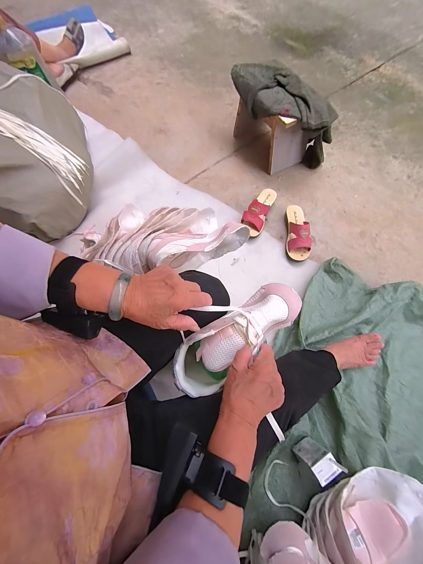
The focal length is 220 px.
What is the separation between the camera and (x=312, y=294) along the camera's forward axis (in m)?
0.71

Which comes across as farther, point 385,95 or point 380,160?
point 385,95

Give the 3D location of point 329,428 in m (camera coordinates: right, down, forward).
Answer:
(0.316, 0.393, 0.596)

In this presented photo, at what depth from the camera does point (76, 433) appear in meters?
0.18

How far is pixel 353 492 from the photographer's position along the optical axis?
490mm

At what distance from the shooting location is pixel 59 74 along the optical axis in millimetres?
1200

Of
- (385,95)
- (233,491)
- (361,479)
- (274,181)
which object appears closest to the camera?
(233,491)

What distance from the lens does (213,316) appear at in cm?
39.2

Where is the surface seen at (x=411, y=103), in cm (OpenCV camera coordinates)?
(96.5, -86.1, 107.5)

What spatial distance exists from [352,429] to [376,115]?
52.58 inches

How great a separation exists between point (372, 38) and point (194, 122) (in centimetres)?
120.1

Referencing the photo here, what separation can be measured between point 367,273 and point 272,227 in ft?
1.20

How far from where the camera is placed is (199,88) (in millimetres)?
1213

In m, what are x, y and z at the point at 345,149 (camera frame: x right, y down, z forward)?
(0.580, -0.575, 0.966)

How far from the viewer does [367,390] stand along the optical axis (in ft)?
2.09

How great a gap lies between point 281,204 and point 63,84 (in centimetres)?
138.6

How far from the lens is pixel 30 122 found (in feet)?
2.46

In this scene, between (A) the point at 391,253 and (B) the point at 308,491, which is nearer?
(B) the point at 308,491

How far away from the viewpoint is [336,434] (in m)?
0.57

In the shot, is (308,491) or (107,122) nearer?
(308,491)

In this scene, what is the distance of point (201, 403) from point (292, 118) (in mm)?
862

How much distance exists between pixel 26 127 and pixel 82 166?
184 millimetres

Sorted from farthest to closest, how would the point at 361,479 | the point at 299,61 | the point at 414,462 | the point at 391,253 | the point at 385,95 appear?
the point at 299,61 > the point at 385,95 > the point at 391,253 > the point at 414,462 > the point at 361,479
